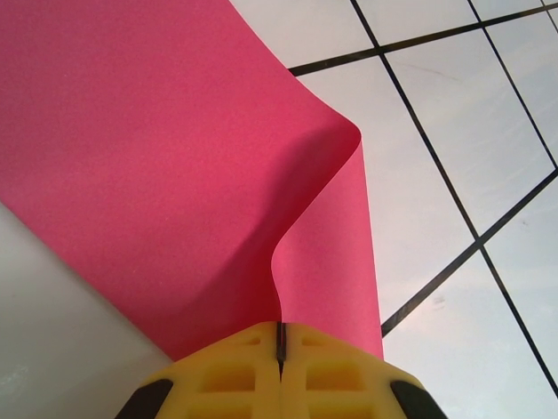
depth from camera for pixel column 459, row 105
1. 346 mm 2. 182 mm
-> 2
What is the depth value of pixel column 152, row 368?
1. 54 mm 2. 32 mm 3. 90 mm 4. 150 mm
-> 3
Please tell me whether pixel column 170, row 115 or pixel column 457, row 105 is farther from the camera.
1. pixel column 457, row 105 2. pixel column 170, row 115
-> 1
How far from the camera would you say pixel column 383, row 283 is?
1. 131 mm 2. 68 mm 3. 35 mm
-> 1
